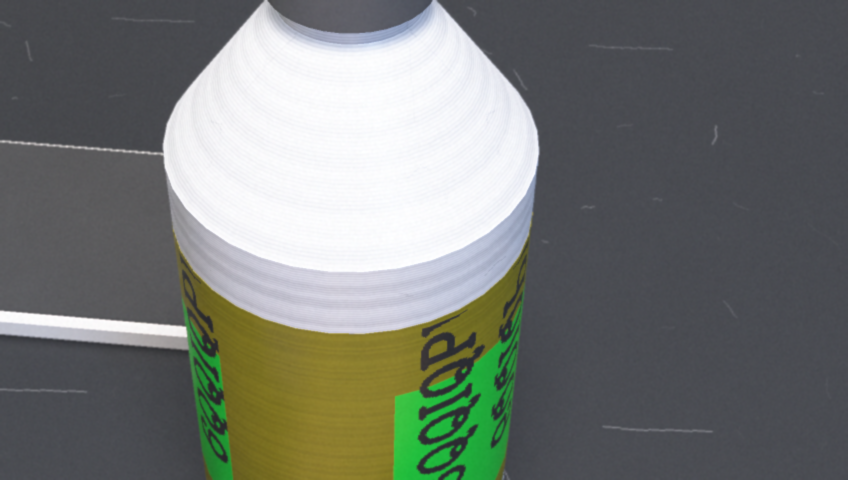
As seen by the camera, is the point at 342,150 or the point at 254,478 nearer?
the point at 342,150

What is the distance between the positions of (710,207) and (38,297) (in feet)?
0.624

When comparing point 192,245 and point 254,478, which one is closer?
point 192,245

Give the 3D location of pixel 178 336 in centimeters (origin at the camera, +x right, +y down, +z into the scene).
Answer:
(-6.3, 2.5, 37.2)

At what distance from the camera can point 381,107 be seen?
0.793 ft

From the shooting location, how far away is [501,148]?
257 mm

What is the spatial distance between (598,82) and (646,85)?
0.015m

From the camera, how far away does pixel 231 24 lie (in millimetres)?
478

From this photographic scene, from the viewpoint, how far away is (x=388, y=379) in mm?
267

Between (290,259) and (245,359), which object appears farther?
(245,359)

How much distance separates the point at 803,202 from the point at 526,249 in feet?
0.566

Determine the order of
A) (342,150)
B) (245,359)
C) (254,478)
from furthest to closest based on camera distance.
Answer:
(254,478), (245,359), (342,150)

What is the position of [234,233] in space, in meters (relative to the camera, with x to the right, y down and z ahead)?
(-0.033, -0.001, 0.249)

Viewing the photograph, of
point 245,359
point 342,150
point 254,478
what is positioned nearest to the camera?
point 342,150

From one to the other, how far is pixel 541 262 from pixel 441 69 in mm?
162

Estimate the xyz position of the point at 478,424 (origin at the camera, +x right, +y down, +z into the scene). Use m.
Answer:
(0.011, 0.037, 0.294)

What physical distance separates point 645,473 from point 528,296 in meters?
0.064

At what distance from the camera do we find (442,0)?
491 mm

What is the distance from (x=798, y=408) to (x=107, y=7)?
26.0 cm

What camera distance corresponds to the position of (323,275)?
0.247 m

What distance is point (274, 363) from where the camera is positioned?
26.6 centimetres

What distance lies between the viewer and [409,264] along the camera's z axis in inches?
9.73

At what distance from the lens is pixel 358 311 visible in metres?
0.253
